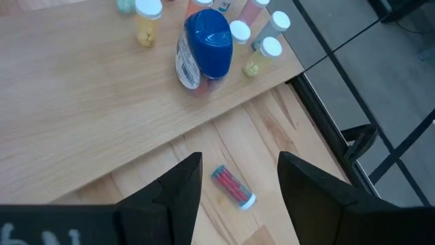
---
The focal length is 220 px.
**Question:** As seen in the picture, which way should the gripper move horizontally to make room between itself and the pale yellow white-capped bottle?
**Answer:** right

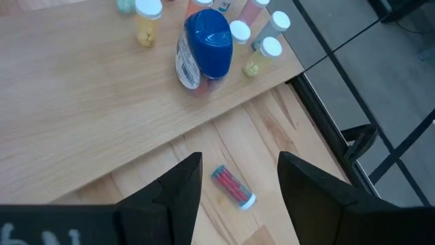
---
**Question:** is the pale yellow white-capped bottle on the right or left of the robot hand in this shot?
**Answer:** left

